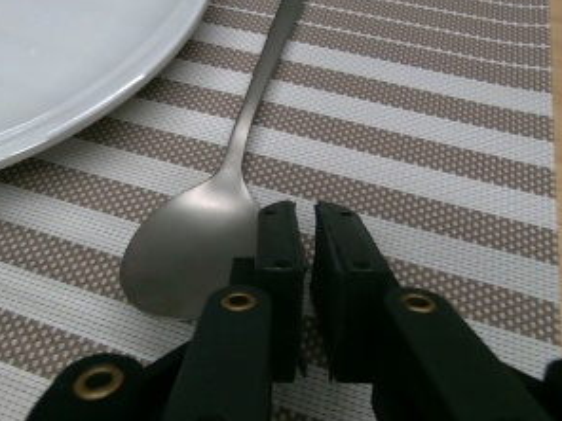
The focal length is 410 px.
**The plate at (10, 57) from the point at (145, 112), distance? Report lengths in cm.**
That's roughly 6cm.

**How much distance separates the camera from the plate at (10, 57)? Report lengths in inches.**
Estimated at 6in.

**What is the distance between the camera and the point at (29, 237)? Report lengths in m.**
I'd say 0.12m.

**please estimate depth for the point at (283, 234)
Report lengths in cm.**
About 8cm from the camera.

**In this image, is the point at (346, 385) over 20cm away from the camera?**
Nope

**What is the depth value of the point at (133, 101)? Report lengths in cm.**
The point at (133, 101) sits about 14cm away.

